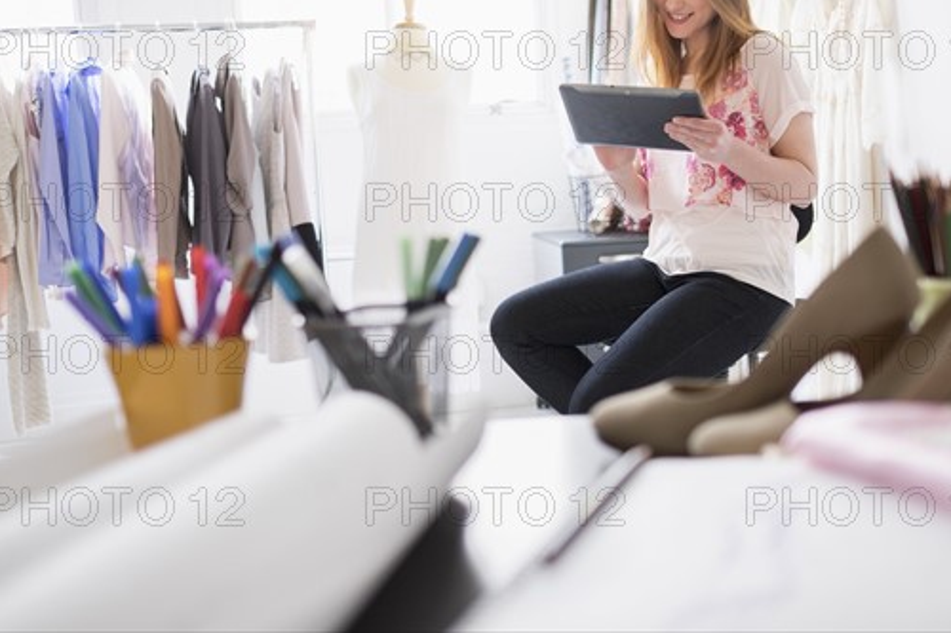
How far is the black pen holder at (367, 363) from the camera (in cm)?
67.0
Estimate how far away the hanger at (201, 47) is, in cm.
299.2
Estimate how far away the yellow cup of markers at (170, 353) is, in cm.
66.3
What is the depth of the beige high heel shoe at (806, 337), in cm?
74.6
